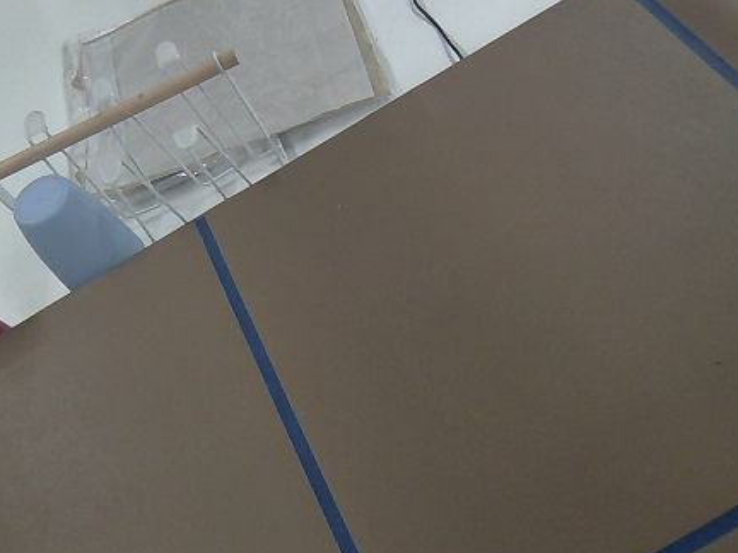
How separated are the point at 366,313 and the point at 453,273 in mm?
69

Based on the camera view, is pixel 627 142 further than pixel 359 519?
Yes

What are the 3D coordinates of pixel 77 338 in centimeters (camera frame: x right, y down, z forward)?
(-23.7, 5.1, 64.0)

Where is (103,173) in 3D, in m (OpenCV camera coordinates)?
(-0.286, -0.111, 0.852)

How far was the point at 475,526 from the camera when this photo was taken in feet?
1.601

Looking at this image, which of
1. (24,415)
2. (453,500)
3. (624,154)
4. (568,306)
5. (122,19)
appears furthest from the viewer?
(122,19)

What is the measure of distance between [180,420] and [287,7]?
52.2 cm

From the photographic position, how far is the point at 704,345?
1.647 feet

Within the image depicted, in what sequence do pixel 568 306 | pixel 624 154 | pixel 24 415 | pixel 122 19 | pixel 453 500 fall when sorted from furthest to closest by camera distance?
pixel 122 19, pixel 24 415, pixel 624 154, pixel 568 306, pixel 453 500

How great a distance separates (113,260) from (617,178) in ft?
1.357

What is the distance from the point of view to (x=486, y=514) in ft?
1.607

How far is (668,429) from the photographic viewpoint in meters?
0.484

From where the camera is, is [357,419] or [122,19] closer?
[357,419]

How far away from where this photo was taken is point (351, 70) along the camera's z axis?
32.49 inches

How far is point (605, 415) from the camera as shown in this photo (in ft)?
1.635

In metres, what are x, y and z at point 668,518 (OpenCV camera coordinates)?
(0.174, 0.140, 0.461)

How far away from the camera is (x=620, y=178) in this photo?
573 millimetres

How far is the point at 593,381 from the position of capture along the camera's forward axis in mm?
510

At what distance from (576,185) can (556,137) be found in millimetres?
47

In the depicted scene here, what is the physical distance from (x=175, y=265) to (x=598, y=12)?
400mm

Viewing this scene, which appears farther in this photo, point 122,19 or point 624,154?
point 122,19

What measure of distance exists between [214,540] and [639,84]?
17.81 inches

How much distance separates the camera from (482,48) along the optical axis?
66.5 cm
